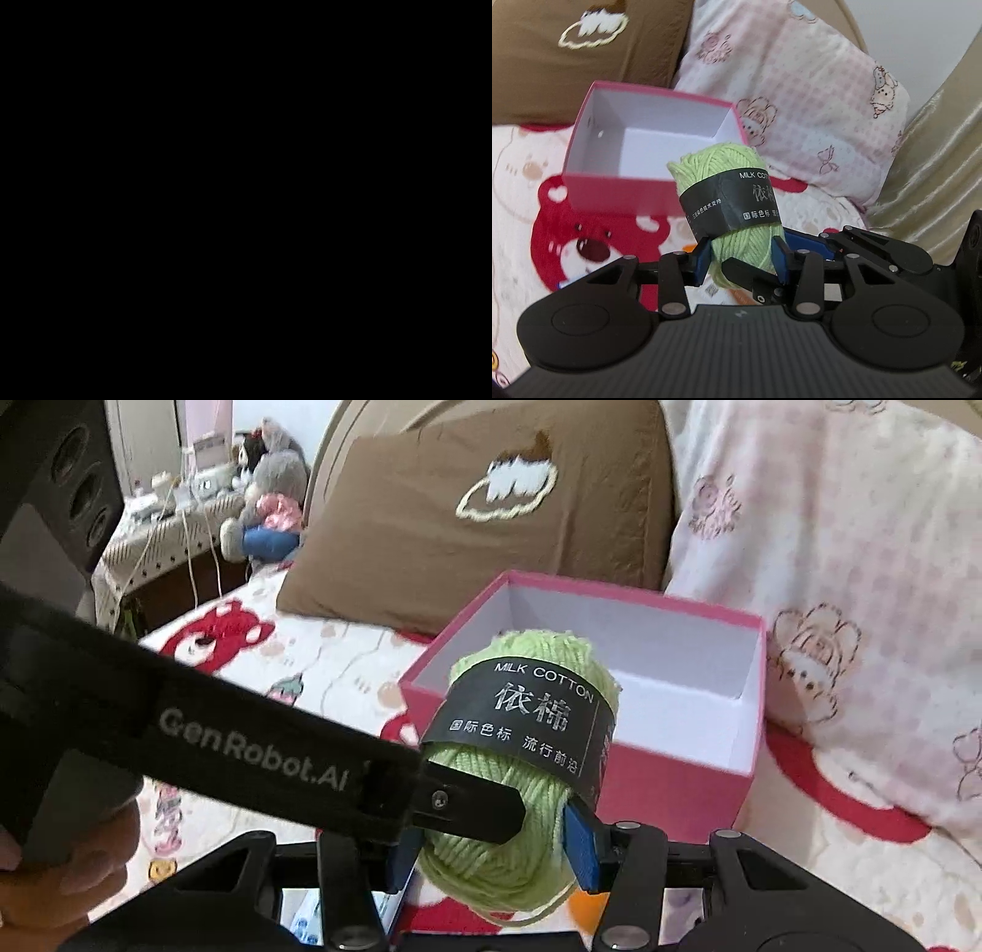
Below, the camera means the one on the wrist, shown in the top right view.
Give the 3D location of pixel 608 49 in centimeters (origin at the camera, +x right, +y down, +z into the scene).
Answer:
(-24.5, -26.2, 31.7)

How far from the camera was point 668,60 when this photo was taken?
38.9 centimetres

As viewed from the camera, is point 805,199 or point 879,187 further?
point 879,187

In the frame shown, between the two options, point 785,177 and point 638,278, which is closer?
point 638,278

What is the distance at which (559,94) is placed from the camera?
0.313 m

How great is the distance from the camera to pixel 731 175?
0.146m

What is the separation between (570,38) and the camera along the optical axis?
0.280 m

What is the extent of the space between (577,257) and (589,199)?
3.45 inches

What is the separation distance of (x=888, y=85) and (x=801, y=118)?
27.5cm

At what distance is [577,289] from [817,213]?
0.528 metres

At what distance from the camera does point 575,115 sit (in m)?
0.353

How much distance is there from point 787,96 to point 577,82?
43.8cm

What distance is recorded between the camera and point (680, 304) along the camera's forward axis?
6.4cm

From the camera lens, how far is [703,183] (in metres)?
0.148

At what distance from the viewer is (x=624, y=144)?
0.405 m

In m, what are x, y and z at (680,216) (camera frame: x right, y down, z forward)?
(-0.101, 0.046, 0.376)

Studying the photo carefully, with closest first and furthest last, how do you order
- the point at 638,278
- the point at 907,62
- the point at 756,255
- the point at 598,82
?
the point at 638,278
the point at 756,255
the point at 598,82
the point at 907,62

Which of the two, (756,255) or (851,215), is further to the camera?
(851,215)

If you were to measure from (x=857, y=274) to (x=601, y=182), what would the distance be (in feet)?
0.923

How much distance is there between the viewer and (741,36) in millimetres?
371

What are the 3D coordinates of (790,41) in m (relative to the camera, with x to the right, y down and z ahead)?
(0.103, -0.303, 0.390)

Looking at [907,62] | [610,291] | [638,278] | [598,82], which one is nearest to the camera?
[610,291]

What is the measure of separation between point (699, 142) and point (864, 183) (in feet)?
1.478
